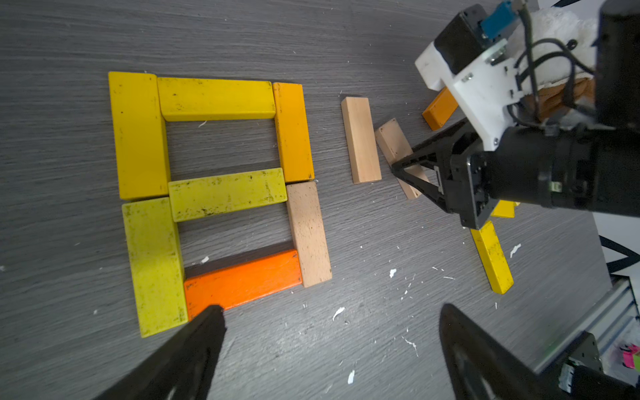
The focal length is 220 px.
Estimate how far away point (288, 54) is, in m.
0.241
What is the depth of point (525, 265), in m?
0.353
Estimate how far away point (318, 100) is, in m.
0.248
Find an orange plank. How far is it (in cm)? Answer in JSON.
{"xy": [245, 282], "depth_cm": 18.3}
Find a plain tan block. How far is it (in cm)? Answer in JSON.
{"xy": [356, 113], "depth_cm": 24.6}
